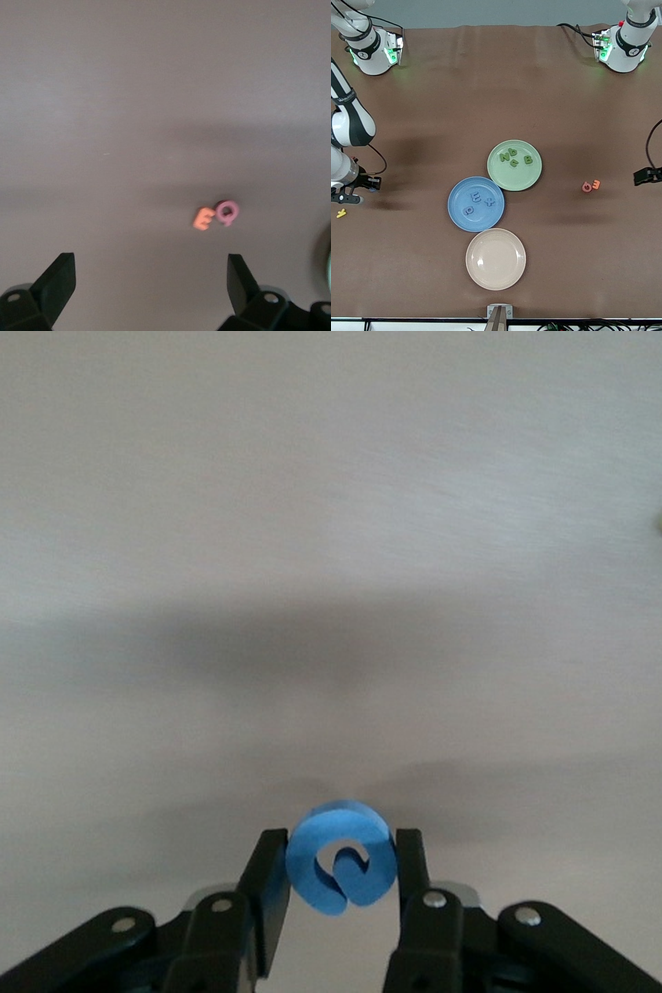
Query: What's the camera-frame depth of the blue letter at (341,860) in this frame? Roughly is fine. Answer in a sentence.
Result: From the lens, the blue letter at (341,860) is about 6 in away.
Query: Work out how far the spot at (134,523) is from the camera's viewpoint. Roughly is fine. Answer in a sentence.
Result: The distance between the lens and the spot at (134,523) is 7 in.
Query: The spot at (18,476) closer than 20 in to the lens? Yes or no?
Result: yes
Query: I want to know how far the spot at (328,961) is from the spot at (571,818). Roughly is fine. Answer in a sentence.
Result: The spot at (571,818) lies at a distance from the spot at (328,961) of about 4 in.
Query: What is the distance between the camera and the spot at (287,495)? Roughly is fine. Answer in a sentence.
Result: The spot at (287,495) appears at a camera distance of 7 in.
